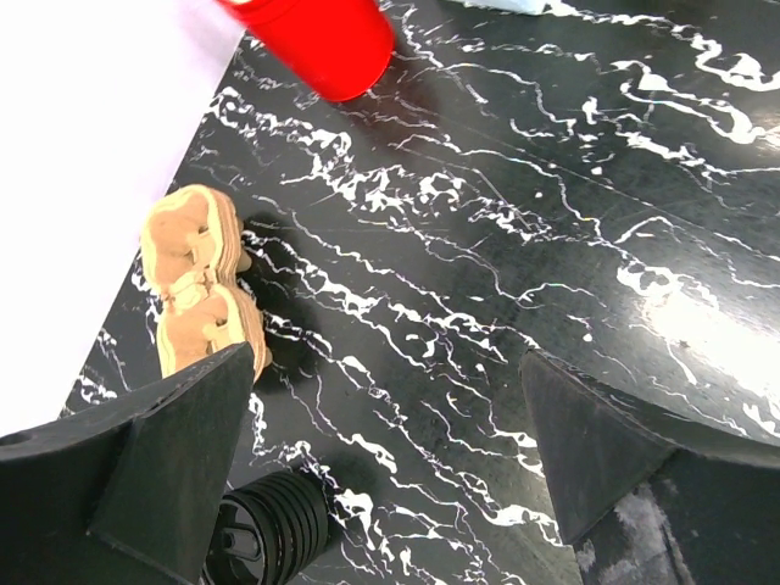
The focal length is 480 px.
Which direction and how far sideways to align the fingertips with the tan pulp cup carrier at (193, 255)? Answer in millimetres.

left 216 mm

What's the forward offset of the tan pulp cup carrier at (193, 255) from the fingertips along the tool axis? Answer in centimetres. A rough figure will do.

about 29 cm

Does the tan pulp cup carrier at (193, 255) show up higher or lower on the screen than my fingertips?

higher

